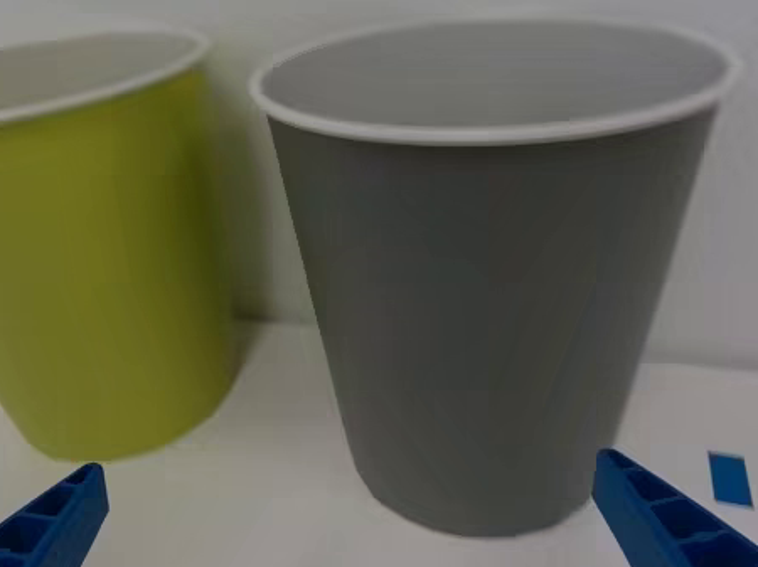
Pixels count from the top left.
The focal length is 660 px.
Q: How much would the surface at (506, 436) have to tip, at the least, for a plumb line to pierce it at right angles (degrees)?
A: 88 deg
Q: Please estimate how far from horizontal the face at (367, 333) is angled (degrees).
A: 83 deg
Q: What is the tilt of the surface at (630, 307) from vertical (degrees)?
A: 5 deg
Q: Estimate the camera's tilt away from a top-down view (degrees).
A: 59 deg
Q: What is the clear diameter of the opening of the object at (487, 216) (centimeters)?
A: 17.5 cm
